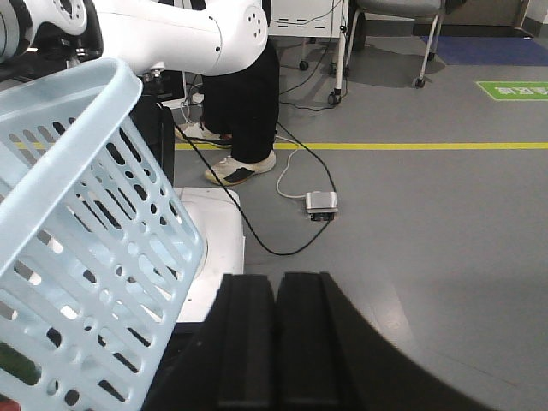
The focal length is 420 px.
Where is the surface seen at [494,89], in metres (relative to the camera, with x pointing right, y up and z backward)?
(1.367, 0.636, -2.660)

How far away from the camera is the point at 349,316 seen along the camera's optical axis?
0.315 ft

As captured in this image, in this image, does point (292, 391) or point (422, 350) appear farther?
point (422, 350)

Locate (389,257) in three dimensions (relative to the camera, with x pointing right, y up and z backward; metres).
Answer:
(0.394, -0.227, -1.460)

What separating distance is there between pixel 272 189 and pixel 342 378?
167.2 cm

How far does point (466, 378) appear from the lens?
1.113 metres

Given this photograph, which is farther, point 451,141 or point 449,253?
point 451,141

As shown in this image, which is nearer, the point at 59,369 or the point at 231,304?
the point at 231,304

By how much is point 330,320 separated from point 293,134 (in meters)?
2.093

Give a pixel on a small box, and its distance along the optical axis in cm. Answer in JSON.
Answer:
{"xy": [322, 204], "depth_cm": 159.3}

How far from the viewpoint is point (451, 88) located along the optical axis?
265.8 centimetres

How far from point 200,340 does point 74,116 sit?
32.7 cm

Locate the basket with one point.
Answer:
(85, 215)

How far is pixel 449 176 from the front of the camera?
185.9 cm

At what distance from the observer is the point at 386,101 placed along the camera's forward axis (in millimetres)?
2481

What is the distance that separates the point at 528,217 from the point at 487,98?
116.2cm

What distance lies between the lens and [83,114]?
263 millimetres

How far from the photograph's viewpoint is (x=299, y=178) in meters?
1.831

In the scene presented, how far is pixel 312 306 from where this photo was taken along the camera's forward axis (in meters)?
0.101
